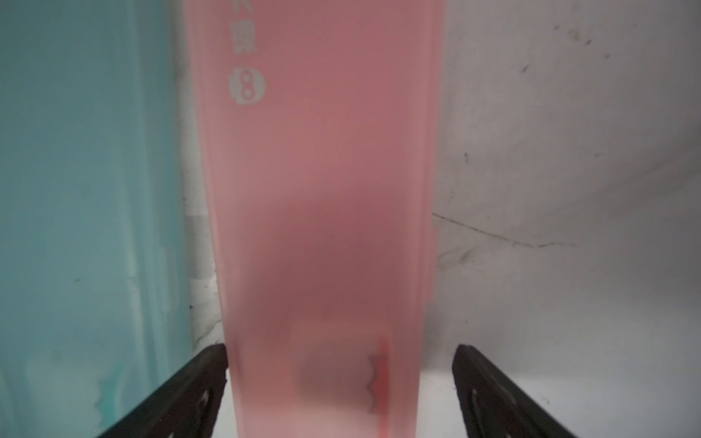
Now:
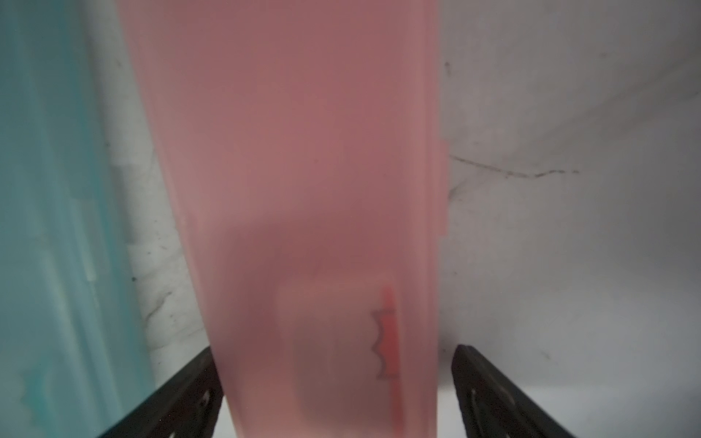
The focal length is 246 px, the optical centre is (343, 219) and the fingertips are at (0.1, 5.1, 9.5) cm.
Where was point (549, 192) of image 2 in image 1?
[550, 259]
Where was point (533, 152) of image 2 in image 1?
[536, 226]
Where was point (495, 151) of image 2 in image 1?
[503, 224]
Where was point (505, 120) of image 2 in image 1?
[512, 200]
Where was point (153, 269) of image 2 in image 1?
[208, 300]
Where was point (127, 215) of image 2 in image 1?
[192, 255]
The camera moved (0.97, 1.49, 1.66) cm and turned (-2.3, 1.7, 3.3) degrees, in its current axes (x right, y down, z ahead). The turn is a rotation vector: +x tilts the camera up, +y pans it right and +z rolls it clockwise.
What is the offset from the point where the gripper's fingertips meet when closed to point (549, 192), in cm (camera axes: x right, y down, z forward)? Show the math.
In image 1: (550, 259)
Lens distortion: small, but non-square pixels can throw off triangulation
Depth ~ 8.2 cm
Right of the camera = (x - centre x) * depth / focal length = (549 - 343) * 8.2 / 246 = 6.9 cm
Down from the camera = (y - centre y) * depth / focal length = (192 - 219) * 8.2 / 246 = -0.9 cm
Offset = (right, down, depth) - fingertips = (6.9, -0.9, 8.2) - (0.1, 5.1, 9.5) = (6.8, -6.0, -1.3) cm
Would the fingertips close on that exact spot? no
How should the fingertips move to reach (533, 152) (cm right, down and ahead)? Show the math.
In image 1: (536, 226)
Lens distortion: small, but non-square pixels can throw off triangulation
Depth ~ 7.9 cm
Right of the camera = (x - centre x) * depth / focal length = (533 - 343) * 7.9 / 246 = 6.1 cm
Down from the camera = (y - centre y) * depth / focal length = (152 - 219) * 7.9 / 246 = -2.2 cm
Offset = (right, down, depth) - fingertips = (6.1, -2.2, 7.9) - (0.1, 5.1, 9.5) = (6.0, -7.3, -1.6) cm
Would the fingertips close on that exact spot? no
